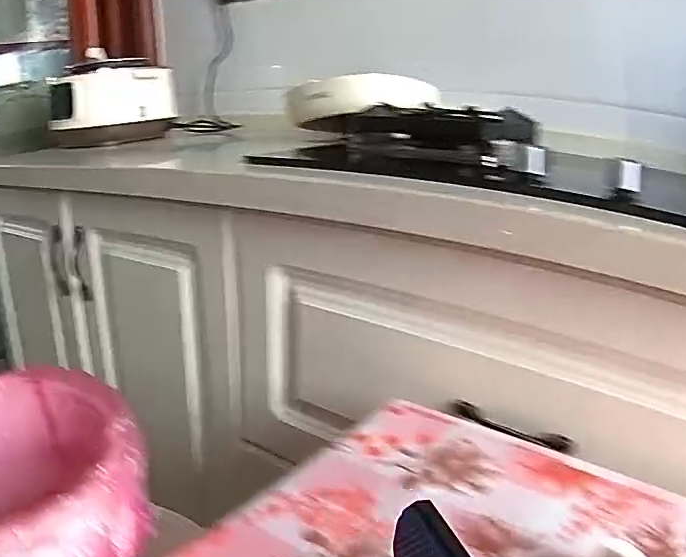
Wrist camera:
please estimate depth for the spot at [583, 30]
~93.9 centimeters
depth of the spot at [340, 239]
~63.9 centimeters
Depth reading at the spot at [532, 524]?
~42.2 centimeters
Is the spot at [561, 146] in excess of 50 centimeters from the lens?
Yes
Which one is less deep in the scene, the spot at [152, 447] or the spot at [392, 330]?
The spot at [392, 330]
